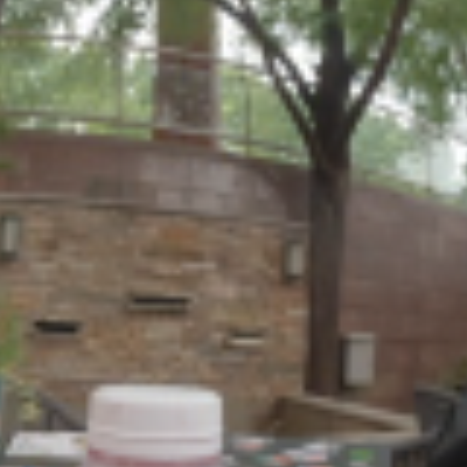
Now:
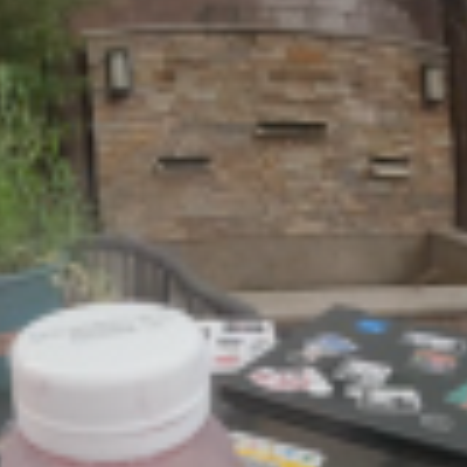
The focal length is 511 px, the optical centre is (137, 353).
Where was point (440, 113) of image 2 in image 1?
[298, 288]
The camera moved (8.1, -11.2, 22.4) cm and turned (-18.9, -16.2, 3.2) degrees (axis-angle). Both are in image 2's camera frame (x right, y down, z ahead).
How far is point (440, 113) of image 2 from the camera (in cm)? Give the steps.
Same point in image 1: (298, 288)
Lens distortion: too large to triangulate
Estimated depth ≈ 272.6 cm
